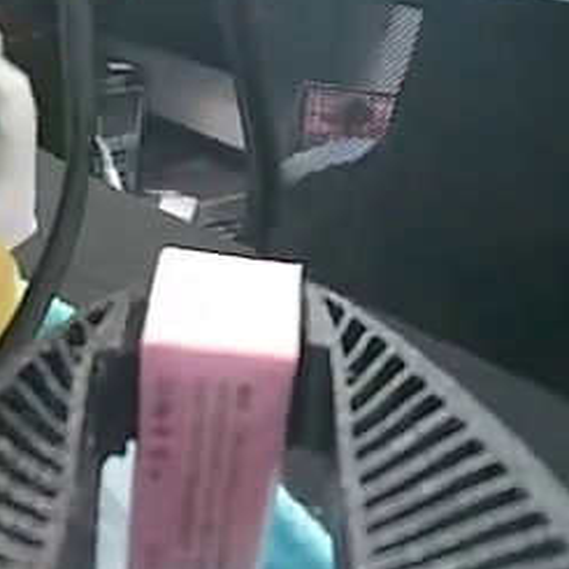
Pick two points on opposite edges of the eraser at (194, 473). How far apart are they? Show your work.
Actual size ≈ 1.8 cm
Endpoints: (133, 464), (276, 485)
Size in pixels = sqrt((276 - 133)^2 + (485 - 464)^2) = 145 px
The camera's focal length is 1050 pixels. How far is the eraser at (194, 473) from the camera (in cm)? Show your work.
Distance from the camera = focal length * actual size / size in pixels = 1050 * 1.8 / 145 = 13.0 cm
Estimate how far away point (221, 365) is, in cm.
12.1
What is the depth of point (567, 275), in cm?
72.5
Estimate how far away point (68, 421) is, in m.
0.104
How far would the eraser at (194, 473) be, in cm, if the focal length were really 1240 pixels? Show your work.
Distance from the camera = focal length * actual size / size in pixels = 1240 * 1.8 / 145 = 15.4 cm
